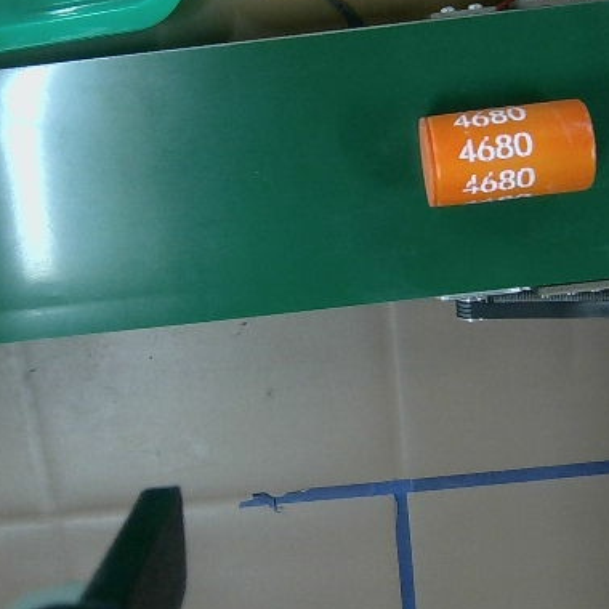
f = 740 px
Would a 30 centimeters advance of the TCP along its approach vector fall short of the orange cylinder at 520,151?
No.
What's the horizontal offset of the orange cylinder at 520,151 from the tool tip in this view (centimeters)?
7.1 to the right
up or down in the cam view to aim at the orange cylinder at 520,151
up
